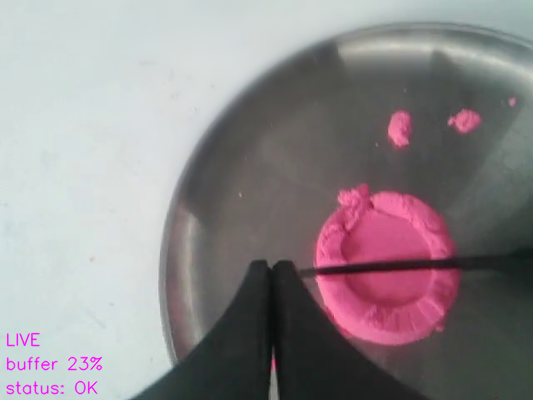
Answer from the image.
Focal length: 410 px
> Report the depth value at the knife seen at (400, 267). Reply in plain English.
The knife seen at (400, 267) sits about 19.2 cm away.
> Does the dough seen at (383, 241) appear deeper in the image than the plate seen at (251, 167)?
No
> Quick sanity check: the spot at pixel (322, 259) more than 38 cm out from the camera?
No
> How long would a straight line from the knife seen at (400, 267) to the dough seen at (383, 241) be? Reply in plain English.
Roughly 1.4 cm in a straight line.
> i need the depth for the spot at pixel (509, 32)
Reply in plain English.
It's roughly 25.6 cm from the lens.
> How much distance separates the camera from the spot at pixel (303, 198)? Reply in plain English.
23.3 cm, roughly.
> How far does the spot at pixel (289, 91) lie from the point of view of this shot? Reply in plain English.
Looks like 25.8 cm.
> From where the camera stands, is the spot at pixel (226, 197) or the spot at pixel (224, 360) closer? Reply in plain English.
The spot at pixel (224, 360).
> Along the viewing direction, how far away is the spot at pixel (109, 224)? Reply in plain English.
The camera is 26.0 cm from the spot at pixel (109, 224).
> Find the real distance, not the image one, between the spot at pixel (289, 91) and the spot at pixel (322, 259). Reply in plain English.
I'd say 11.0 cm.
